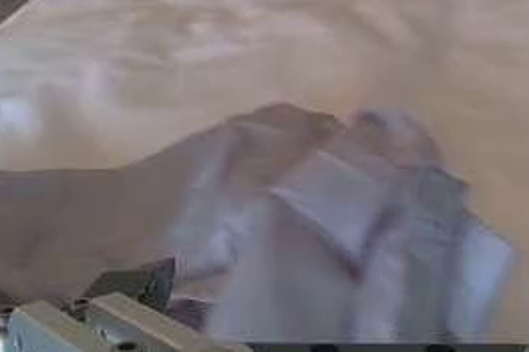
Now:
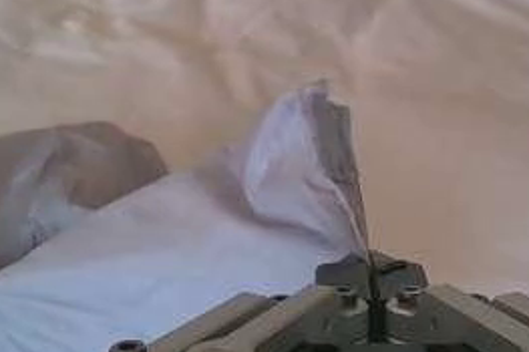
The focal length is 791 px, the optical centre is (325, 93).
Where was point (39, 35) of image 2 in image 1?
[173, 45]
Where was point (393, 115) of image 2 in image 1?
out of view
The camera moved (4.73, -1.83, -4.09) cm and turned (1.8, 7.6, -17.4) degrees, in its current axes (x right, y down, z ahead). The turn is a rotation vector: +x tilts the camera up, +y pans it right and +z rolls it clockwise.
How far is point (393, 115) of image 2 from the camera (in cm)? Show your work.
Same point in image 1: out of view, so can't triangulate
Depth ≈ 59.4 cm
